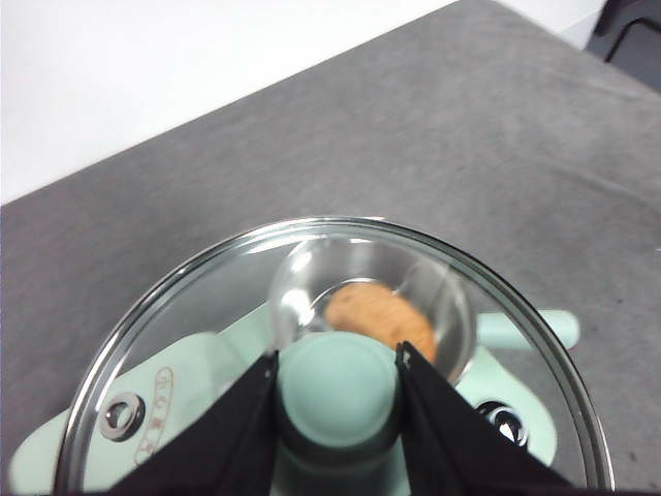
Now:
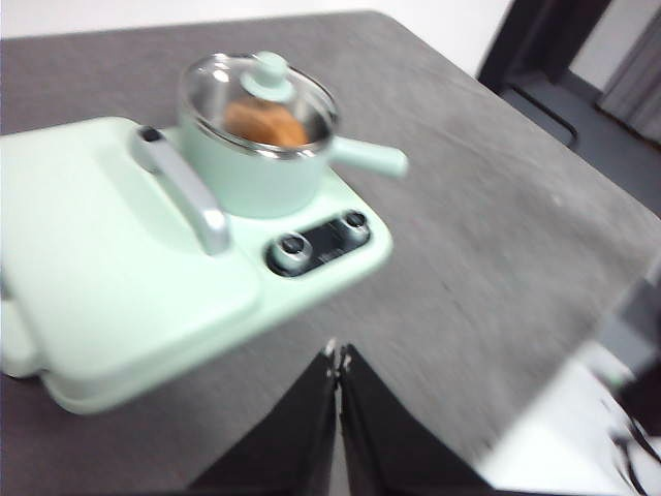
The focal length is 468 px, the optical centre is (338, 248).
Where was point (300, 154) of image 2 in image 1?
hidden
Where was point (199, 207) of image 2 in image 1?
out of view
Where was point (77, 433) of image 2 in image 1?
out of view
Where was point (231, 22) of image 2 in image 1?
[307, 72]
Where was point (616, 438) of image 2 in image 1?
out of view
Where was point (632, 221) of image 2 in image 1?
out of view
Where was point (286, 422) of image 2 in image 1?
on the gripper
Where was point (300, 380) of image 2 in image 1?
on the gripper
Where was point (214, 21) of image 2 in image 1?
[287, 77]
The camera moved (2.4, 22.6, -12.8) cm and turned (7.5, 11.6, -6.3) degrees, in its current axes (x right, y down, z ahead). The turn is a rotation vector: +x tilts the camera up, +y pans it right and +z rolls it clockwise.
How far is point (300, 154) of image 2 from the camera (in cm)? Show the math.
In image 1: hidden, so can't triangulate
Depth ≈ 42.8 cm
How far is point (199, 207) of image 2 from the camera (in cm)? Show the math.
In image 1: out of view, so can't triangulate
Depth ≈ 37.4 cm
